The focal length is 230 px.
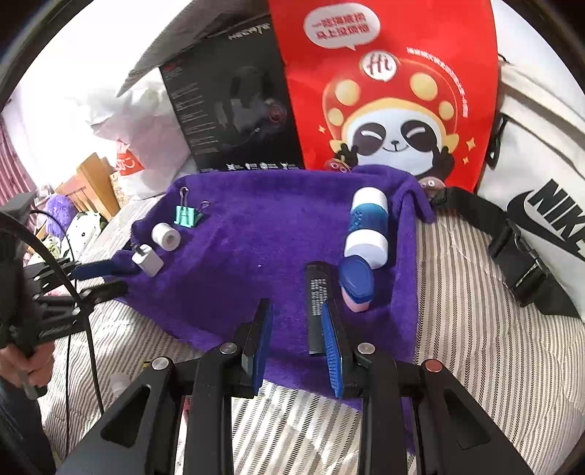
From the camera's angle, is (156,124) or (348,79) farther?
(156,124)

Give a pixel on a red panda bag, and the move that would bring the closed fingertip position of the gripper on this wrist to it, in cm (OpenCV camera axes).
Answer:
(391, 91), offset (9.1, -19.1, 3.9)

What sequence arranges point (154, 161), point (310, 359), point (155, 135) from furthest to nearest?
point (154, 161) > point (155, 135) > point (310, 359)

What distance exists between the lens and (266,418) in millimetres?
126

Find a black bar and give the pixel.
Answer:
(316,303)

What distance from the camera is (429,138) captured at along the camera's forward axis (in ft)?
0.612

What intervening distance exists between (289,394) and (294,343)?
40mm

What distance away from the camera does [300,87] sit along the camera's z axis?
202mm

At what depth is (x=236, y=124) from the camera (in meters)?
0.277

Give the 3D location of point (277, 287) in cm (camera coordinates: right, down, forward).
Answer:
(-1.7, 3.5, 19.6)

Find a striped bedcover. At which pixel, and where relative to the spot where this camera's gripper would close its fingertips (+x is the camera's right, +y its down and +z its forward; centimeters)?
(475, 329), offset (14.7, 3.1, 0.4)

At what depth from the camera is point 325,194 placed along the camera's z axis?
0.821 feet

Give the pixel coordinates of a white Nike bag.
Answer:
(541, 182)

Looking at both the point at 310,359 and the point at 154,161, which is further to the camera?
the point at 154,161

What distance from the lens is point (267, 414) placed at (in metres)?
0.128

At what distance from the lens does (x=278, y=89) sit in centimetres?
22.1

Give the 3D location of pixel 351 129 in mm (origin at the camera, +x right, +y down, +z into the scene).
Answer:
(59, -129, 216)

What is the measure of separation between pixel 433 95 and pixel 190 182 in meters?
0.345

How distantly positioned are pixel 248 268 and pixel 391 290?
0.433 feet

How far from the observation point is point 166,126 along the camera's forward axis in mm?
294

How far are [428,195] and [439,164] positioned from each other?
0.040 m

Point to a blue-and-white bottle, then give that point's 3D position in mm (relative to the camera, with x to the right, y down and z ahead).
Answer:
(368, 228), at (57, -16, 175)
